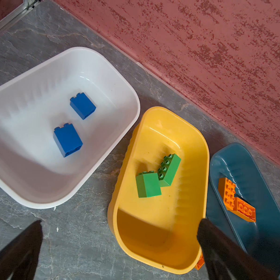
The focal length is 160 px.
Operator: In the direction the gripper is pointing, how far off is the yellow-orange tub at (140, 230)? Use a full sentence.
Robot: The forward offset of the yellow-orange tub at (140, 230) from the gripper's fingertips along the approach axis is 4.9 inches.
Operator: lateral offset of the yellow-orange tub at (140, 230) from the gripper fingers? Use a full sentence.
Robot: Taken left-right from the claw, the yellow-orange tub at (140, 230) is located 1.5 inches to the right.
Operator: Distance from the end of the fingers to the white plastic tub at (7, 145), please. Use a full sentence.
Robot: The white plastic tub at (7, 145) lies roughly 9.3 inches from the fingertips.
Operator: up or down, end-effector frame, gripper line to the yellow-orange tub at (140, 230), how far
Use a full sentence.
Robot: Measured in the wrist cam image, the yellow-orange tub at (140, 230)'s vertical distance from the end effector's aim line is 7.1 inches down.
